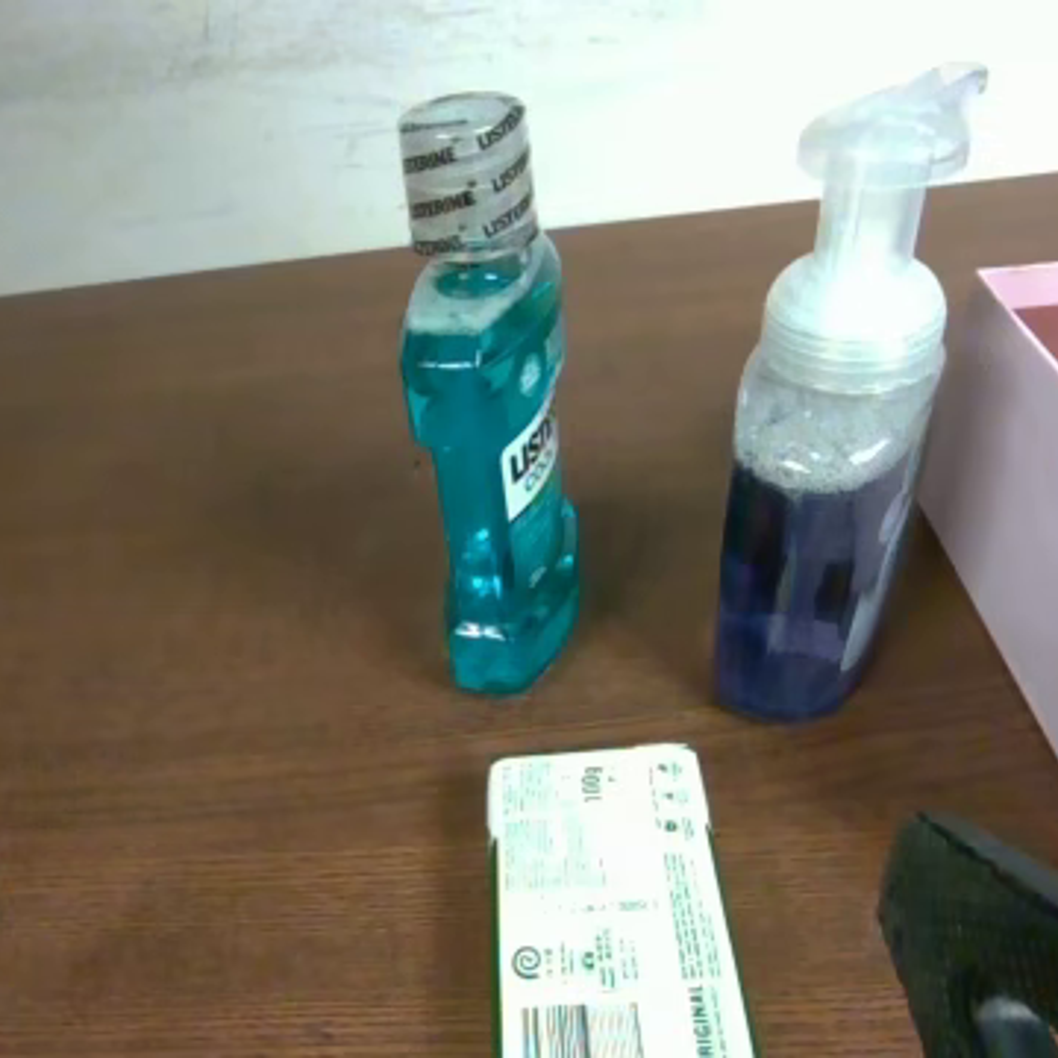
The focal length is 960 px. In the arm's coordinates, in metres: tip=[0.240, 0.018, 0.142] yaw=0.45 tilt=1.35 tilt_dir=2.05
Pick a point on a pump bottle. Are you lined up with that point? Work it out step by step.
Pump bottle: pixel (821, 442)
Where the gripper would land if lowered vertically: below the image
Error right in the image ~ 0.086 m
Error up in the image ~ 0.142 m
Image right, in the arm's axes = (cos(yaw), sin(yaw)) = (cos(0.45), sin(0.45)) = (0.900, 0.435)
Image up, in the arm's axes = (-sin(yaw), cos(yaw)) = (-0.435, 0.900)
Move = error right * image right + error up * image up = 0.086 * (0.900, 0.435) + 0.142 * (-0.435, 0.900) = (0.016, 0.165) m
Goal = tip + move = (0.240, 0.018) + (0.016, 0.165) = (0.256, 0.183) m
Length of the move = sqrt(0.016**2 + 0.165**2) = 0.166 m
Lined up (within 0.02 m)? 0.166 >= 0.02, so no
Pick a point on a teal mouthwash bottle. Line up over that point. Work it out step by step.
Teal mouthwash bottle: pixel (495, 442)
Where the gripper would land if lowered vertically: below the image
Error right in the image ~ 0.008 m
Error up in the image ~ 0.158 m
Image right, in the arm's axes = (cos(yaw), sin(yaw)) = (cos(0.45), sin(0.45)) = (0.900, 0.435)
Image up, in the arm's axes = (-sin(yaw), cos(yaw)) = (-0.435, 0.900)
Move = error right * image right + error up * image up = 0.008 * (0.900, 0.435) + 0.158 * (-0.435, 0.900) = (-0.062, 0.146) m
Goal = tip + move = (0.240, 0.018) + (-0.062, 0.146) = (0.178, 0.164) m
Length of the move = sqrt((-0.062)**2 + 0.146**2) = 0.159 m
Already lined up (within 0.02 m)? 0.159 >= 0.02, so no
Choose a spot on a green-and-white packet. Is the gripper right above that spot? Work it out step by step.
Green-and-white packet: pixel (612, 912)
Where the gripper would land if lowered vertically: below the image
Error right in the image ~ 0.026 m
Error up in the image ~ 0.070 m
Image right, in the arm's axes = (cos(yaw), sin(yaw)) = (cos(0.45), sin(0.45)) = (0.900, 0.435)
Image up, in the arm's axes = (-sin(yaw), cos(yaw)) = (-0.435, 0.900)
Move = error right * image right + error up * image up = 0.026 * (0.900, 0.435) + 0.070 * (-0.435, 0.900) = (-0.007, 0.074) m
Goal = tip + move = (0.240, 0.018) + (-0.007, 0.074) = (0.233, 0.092) m
Length of the move = sqrt((-0.007)**2 + 0.074**2) = 0.074 m
Lined up (within 0.02 m)? 0.074 >= 0.02, so no
